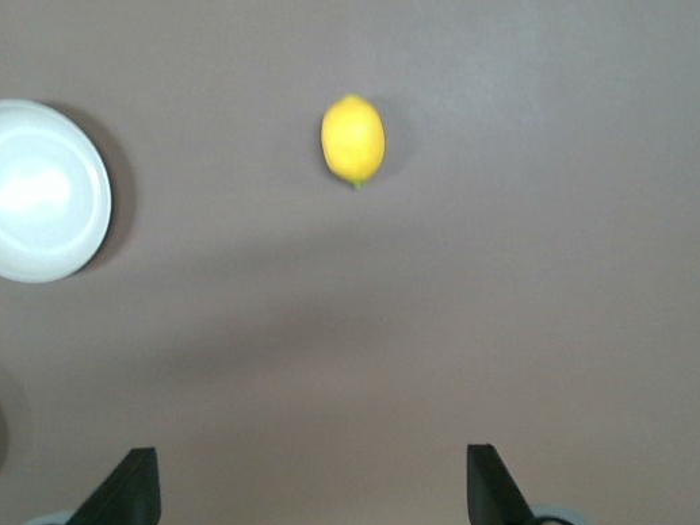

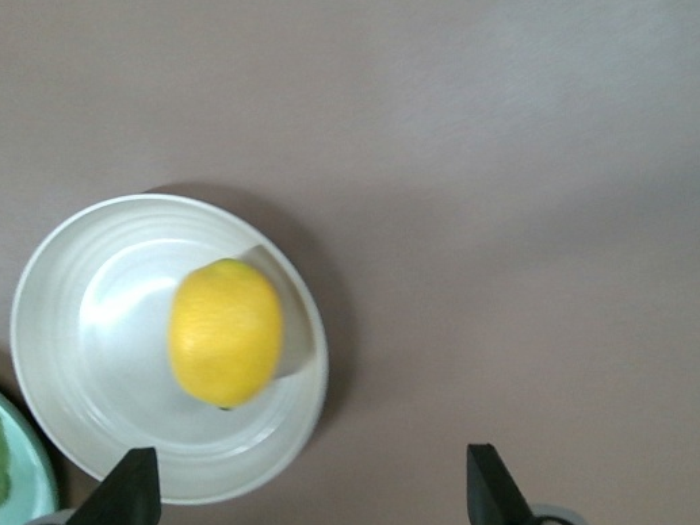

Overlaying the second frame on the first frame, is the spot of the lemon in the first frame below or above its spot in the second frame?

above

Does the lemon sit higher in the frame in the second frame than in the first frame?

no

